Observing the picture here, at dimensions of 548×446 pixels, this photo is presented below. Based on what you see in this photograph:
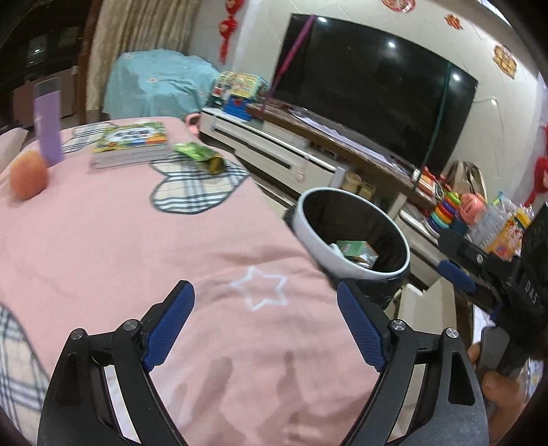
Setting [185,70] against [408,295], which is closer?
[408,295]

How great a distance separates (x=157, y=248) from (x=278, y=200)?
1068 mm

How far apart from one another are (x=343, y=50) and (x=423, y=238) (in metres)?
1.12

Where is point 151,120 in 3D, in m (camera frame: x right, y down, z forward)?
(-0.321, -0.300, 0.489)

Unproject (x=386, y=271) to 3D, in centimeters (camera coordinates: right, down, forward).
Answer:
(21.4, 8.1, 32.0)

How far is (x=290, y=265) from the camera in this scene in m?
0.24

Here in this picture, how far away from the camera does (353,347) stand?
0.18 m

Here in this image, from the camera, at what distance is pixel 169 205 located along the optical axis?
27.3 cm

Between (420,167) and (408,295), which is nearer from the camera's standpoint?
(408,295)

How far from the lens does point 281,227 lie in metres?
0.29

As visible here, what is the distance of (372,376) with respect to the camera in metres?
0.15

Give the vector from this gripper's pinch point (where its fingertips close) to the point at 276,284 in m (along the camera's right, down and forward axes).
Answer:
(0.014, 0.028, 0.090)

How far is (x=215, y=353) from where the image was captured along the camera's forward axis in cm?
15.1

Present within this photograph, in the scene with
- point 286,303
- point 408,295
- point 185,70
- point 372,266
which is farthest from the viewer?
point 185,70

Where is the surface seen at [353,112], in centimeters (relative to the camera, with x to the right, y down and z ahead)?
(51.4, -64.4, 101.0)

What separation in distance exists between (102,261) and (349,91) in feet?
4.28

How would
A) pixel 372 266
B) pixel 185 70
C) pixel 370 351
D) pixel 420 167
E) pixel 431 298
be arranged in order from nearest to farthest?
pixel 370 351, pixel 372 266, pixel 431 298, pixel 420 167, pixel 185 70

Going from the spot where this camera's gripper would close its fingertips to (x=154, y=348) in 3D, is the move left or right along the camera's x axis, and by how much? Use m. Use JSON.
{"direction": "left", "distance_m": 0.043}

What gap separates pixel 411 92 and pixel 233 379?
1283 millimetres

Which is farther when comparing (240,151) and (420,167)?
(240,151)

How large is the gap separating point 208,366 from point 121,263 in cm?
13.8

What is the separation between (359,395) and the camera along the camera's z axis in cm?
13.7

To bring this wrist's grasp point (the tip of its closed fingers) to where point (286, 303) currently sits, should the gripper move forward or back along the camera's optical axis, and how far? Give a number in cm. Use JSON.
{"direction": "forward", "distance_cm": 7.5}

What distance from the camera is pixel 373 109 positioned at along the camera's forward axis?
92.7 centimetres

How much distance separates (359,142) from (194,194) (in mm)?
1080

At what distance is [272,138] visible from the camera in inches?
46.89

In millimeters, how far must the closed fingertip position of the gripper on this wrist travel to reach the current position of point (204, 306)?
86
